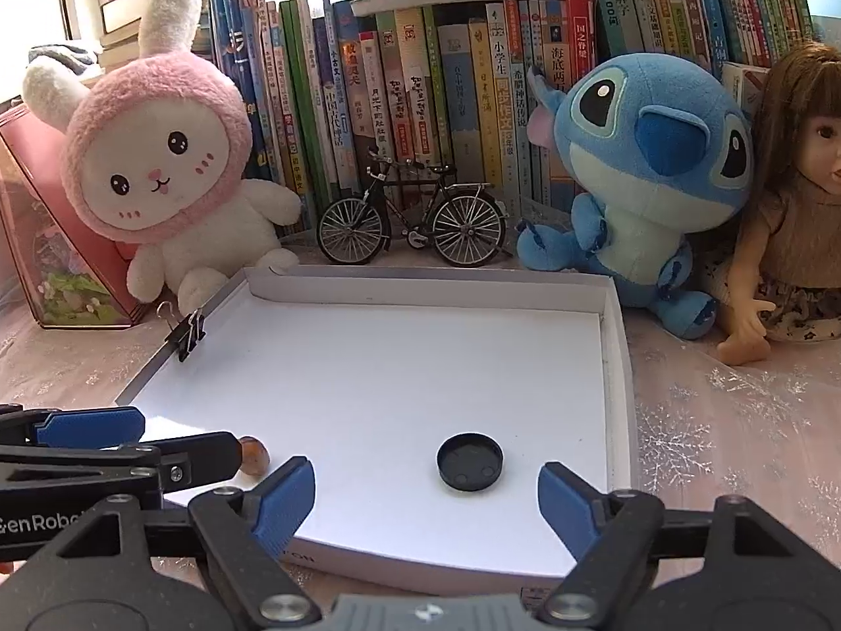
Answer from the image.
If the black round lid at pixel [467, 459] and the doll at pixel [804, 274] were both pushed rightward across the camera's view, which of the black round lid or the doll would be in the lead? the doll
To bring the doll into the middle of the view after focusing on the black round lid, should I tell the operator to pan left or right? right
